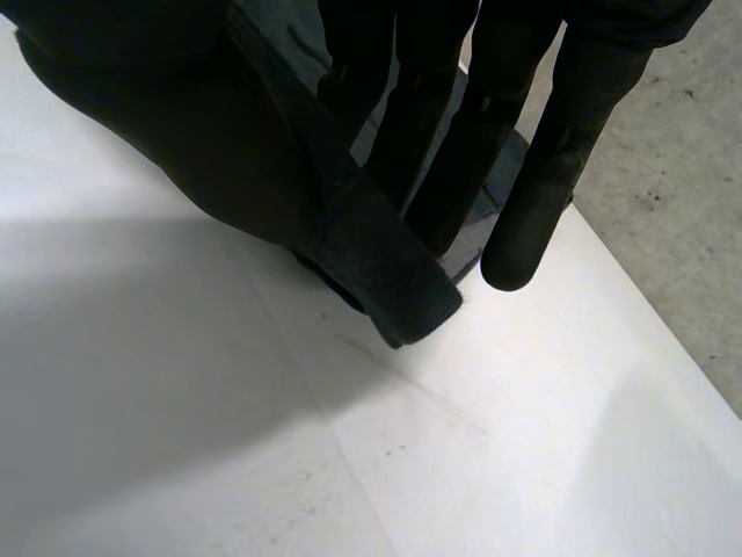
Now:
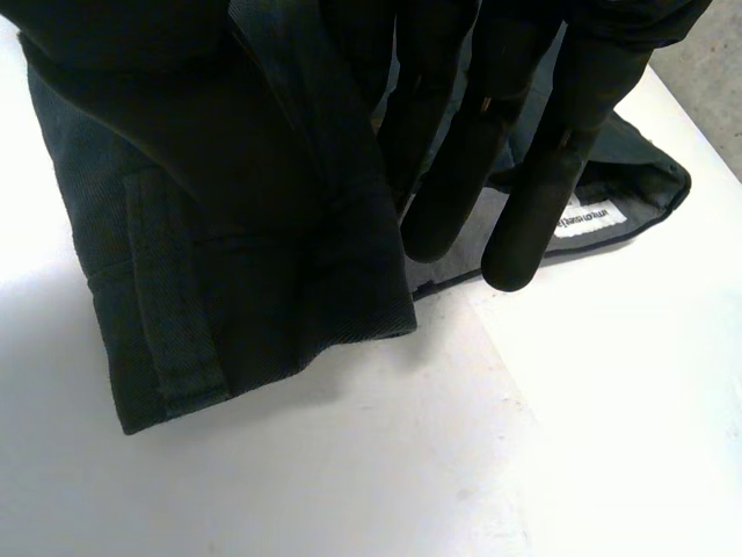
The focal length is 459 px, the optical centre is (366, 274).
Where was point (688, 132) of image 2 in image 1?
[574, 219]
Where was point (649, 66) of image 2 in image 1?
hidden
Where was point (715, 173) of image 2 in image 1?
[601, 258]
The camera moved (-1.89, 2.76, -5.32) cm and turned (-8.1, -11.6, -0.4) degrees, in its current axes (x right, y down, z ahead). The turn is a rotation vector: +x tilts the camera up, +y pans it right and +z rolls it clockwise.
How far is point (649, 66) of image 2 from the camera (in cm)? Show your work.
In image 1: hidden, so can't triangulate
Estimated depth ≈ 58.1 cm
